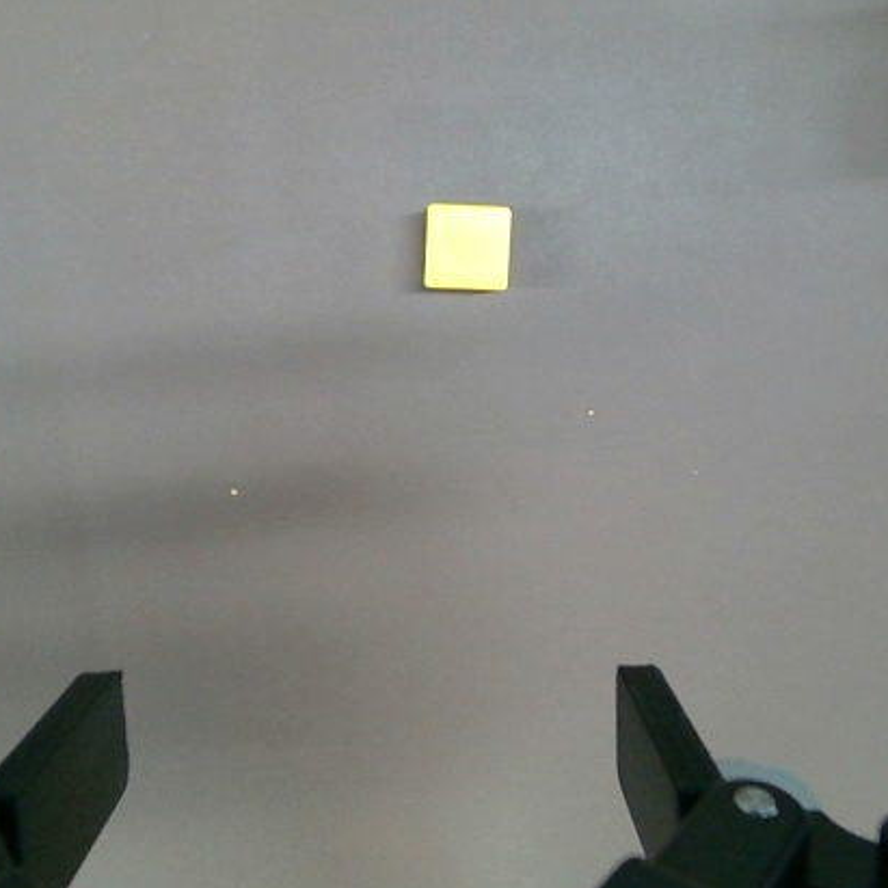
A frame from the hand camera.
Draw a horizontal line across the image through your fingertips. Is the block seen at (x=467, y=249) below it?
no
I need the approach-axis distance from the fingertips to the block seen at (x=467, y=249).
35.0 centimeters
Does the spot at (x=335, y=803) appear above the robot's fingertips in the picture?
no
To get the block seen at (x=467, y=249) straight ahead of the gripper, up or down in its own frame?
up
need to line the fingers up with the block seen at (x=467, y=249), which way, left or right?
right
